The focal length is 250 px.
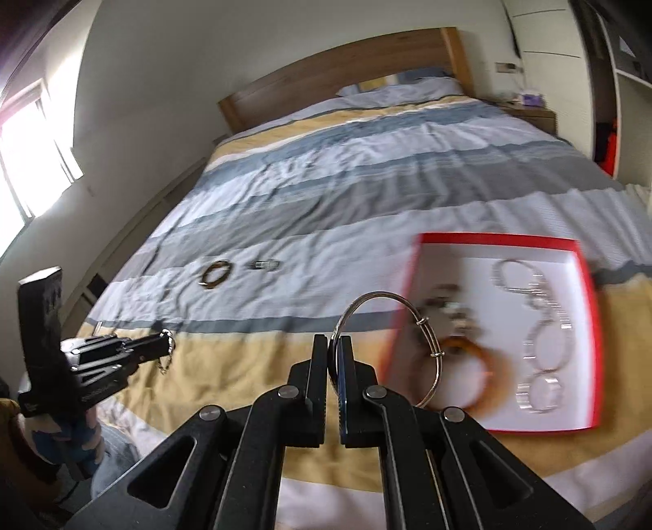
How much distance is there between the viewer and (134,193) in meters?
1.285

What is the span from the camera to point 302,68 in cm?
128.7

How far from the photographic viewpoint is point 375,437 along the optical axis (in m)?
0.064

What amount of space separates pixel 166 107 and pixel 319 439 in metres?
2.473

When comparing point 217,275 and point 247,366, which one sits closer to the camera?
point 247,366

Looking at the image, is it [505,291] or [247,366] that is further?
[247,366]

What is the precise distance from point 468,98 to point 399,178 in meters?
1.040

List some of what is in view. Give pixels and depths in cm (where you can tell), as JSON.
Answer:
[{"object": "window", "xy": [25, 163]}, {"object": "bedside table", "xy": [530, 112]}, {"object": "pillow", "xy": [399, 88], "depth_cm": 111.6}, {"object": "wooden headboard", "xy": [346, 78], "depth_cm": 129.7}]

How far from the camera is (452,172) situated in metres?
0.425

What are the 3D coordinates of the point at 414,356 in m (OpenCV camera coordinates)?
(0.079, 0.076, 0.225)

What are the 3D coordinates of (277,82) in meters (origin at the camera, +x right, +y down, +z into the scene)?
(-0.393, -1.407, 1.385)

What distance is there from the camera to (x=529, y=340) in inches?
7.19

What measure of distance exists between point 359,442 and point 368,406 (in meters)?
0.013

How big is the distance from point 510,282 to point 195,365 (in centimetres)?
42.1

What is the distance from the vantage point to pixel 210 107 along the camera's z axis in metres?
1.572

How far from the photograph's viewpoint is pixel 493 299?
0.228 m

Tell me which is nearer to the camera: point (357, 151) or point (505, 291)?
point (505, 291)

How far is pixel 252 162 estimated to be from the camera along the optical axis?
1.132 metres
